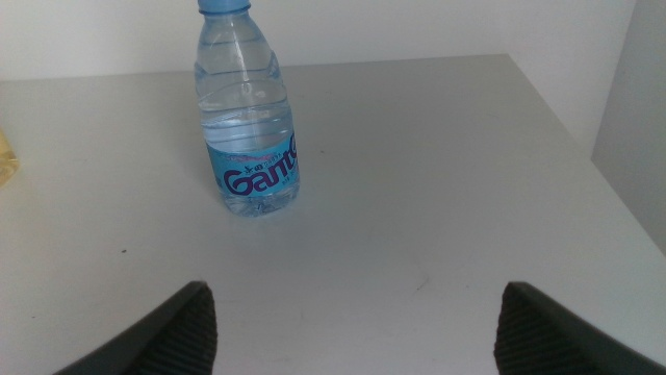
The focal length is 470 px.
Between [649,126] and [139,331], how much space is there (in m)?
0.668

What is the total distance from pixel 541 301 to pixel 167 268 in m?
0.275

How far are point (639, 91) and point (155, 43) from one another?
62.6cm

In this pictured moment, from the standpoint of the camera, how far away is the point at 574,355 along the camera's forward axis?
8.4 cm

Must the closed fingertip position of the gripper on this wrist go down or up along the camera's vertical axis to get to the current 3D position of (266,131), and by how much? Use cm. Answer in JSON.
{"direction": "up", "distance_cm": 7.2}

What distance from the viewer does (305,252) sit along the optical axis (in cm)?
33.0

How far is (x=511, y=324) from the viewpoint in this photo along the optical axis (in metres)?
0.109

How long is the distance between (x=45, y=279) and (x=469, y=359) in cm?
27.9

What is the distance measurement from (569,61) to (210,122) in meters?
0.529

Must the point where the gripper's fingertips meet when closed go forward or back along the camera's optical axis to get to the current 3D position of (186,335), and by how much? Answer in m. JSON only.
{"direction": "back", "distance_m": 0.020}

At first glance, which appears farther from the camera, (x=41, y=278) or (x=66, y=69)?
(x=66, y=69)

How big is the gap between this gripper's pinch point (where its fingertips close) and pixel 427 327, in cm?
16.7

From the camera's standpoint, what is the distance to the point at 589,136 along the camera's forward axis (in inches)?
27.77

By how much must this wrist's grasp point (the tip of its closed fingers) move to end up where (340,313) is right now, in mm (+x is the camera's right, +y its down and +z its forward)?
(1, 42, 165)

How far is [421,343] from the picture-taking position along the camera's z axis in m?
0.262

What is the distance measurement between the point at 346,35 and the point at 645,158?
1.353ft

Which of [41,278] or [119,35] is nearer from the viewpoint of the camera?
[41,278]

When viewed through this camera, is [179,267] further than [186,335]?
Yes

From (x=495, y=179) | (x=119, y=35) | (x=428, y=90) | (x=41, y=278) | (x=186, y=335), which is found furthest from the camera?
(x=119, y=35)

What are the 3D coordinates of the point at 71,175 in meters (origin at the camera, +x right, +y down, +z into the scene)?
(-0.235, -0.013, 0.436)

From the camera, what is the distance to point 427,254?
0.321 m

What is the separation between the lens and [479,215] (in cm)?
35.2

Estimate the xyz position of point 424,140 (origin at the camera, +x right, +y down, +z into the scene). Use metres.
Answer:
(0.094, -0.047, 0.452)

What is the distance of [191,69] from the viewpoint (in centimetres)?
64.1

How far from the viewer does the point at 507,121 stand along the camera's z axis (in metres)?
0.475

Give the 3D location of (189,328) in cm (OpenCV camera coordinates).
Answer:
(-2.9, 2.9, 10.0)

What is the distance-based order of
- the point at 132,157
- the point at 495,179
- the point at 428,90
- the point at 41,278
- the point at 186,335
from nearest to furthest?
the point at 186,335, the point at 41,278, the point at 495,179, the point at 132,157, the point at 428,90
